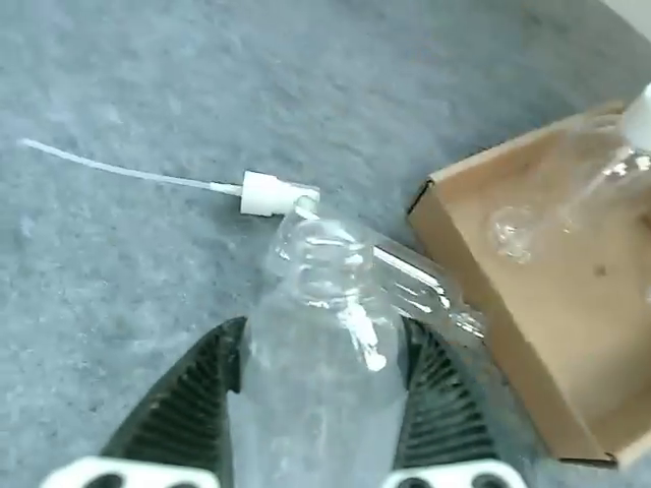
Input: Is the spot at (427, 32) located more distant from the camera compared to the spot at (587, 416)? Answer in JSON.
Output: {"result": true}
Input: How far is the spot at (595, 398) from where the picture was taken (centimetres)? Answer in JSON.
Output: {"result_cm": 24.3}
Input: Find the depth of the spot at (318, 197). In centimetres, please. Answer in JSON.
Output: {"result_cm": 26.4}
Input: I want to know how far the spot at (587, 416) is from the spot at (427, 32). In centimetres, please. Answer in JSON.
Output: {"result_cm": 27.1}
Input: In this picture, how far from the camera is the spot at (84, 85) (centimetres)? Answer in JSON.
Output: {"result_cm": 27.0}
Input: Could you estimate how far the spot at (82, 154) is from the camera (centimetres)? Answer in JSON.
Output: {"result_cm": 25.2}
